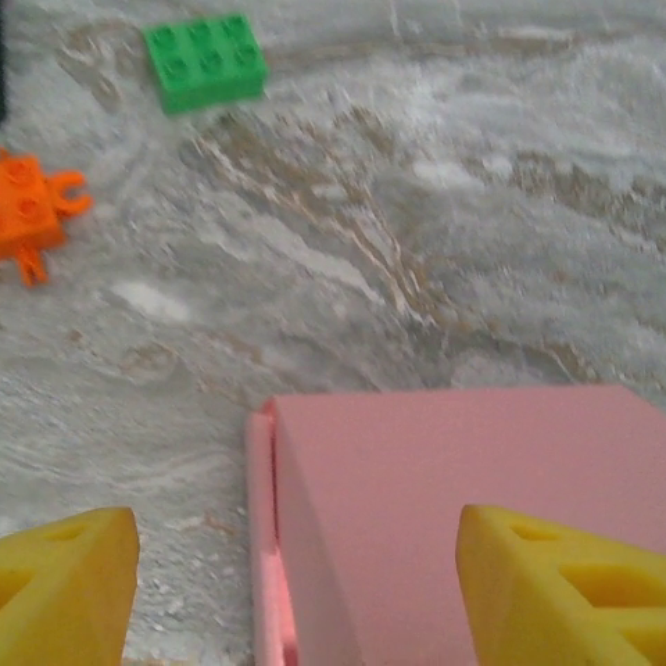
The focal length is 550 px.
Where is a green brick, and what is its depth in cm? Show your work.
Pixel: (208, 61)
Opposite edges: (155, 72), (260, 50)
Size in pixels = sqrt((260 - 155)^2 + (72 - 50)^2) = 107 px
Actual size: about 4.8 cm
Distance = focal length * actual size / size in pixels = 550 * 4.8 / 107 = 24.7 cm
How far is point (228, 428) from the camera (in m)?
0.222
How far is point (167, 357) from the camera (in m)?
0.223
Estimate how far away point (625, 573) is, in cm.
6.9
